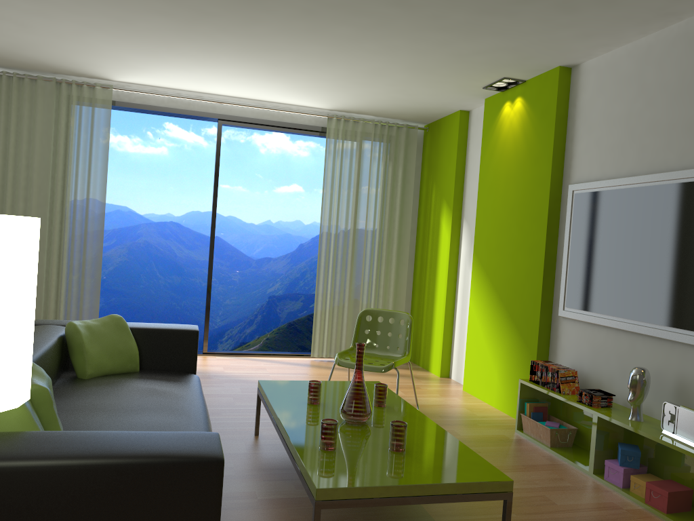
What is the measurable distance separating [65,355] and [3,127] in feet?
9.99

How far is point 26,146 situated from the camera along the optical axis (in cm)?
557

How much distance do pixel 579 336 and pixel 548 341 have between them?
33cm

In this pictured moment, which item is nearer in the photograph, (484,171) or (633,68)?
(633,68)

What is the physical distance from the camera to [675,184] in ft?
11.0

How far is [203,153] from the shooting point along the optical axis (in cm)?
1211

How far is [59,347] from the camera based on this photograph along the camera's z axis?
334 cm

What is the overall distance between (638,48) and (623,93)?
0.27m

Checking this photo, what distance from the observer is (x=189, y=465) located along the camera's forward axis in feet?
5.38

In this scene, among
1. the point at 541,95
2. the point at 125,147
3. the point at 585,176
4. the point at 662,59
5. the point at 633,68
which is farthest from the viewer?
the point at 125,147

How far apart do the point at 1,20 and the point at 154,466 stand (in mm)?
3935

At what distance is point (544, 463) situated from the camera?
365cm

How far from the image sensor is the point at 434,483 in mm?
2304

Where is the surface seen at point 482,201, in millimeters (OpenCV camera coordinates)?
(1198, -520, 5326)

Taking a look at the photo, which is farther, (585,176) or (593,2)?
(585,176)

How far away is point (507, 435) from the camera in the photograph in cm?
416

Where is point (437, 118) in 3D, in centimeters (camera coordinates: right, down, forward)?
(95, -149, 632)

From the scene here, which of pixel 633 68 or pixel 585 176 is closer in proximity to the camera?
pixel 633 68

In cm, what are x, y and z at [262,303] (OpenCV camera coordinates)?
(-175, 89, 1249)

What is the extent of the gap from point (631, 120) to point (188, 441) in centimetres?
330

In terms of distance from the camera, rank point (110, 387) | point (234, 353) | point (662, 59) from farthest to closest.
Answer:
point (234, 353), point (662, 59), point (110, 387)

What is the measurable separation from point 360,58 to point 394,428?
9.56 feet

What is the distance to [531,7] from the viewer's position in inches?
133
